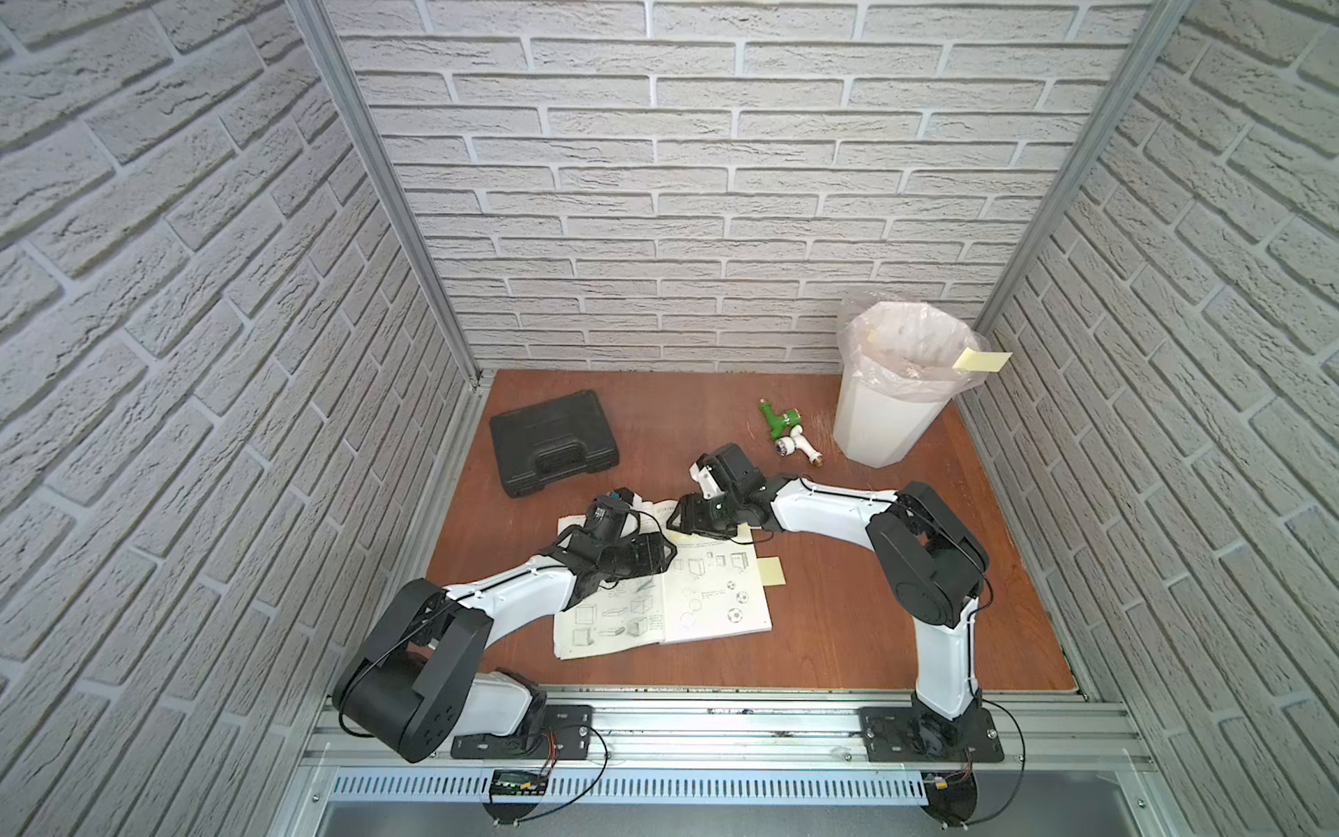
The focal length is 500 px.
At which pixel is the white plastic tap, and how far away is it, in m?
(785, 446), 1.052 m
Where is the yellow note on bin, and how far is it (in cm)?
(972, 360), 88.3 cm
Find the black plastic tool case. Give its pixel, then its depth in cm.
(535, 445), 102.3 cm
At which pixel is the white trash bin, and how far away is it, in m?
(892, 384), 0.845 m
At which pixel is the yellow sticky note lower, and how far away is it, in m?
(770, 569), 0.909 m
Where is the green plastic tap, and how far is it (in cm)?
(780, 425), 111.3 cm
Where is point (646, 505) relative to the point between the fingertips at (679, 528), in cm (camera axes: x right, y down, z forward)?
-6.4, -3.6, 4.1
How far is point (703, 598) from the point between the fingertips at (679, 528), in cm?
13.3
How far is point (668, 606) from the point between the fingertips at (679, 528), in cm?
14.0
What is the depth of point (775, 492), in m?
0.711
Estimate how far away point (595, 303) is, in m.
1.109
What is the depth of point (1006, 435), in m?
1.076
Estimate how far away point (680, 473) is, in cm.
105.6
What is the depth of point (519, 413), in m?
1.070
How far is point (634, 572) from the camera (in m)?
0.806
